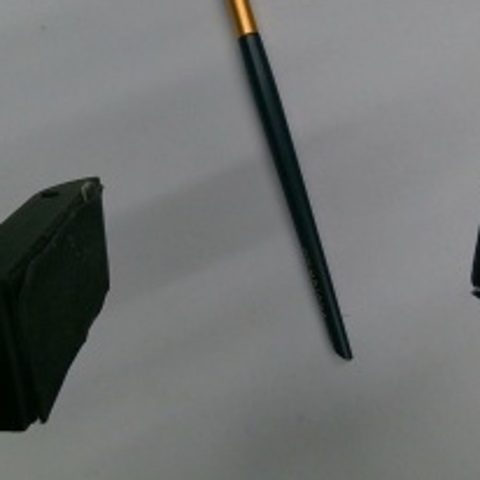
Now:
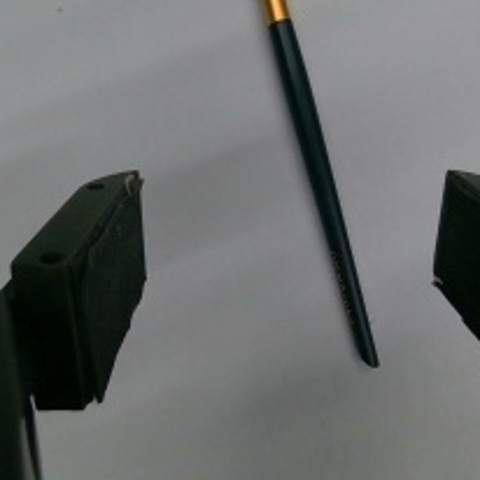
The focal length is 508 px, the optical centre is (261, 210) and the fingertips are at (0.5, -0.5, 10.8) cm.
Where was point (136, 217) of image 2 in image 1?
[96, 226]
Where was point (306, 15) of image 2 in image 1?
[273, 29]
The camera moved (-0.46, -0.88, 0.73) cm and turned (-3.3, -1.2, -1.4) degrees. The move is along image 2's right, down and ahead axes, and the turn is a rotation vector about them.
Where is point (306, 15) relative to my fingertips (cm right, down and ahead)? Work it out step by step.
Match in image 1: (273, 29)
Lens distortion: small
With the camera's turn undone = (273, 29) rotated by (3.3, 1.2, 1.4) degrees = (289, -4)
Shift in y = -4 − 15 = -19 px
Pixels from centre = -4 − 210 = -214 px
Depth = (focal length × move down − pixels from centre × move ahead) / shift = (508 × (-0.88) − (-214) × 0.73) / (-19) = (-447.04 − (-156.22)) / (-19) = -290.82 / (-19) = 15.3 cm
Right of the camera = (x − centre x) × depth / focal length = (306 − 261) × 15.3 / 508 = 1.4 cm
Down from the camera = (y − centre y) × depth / focal length = (15 − 210) × 15.3 / 508 = -5.9 cm
Offset = (right, down, depth) − fingertips = (1.4, -5.9, 15.3) − (0.5, -0.5, 10.8) = (0.9, -5.4, 4.5) cm
Between the fingers? no
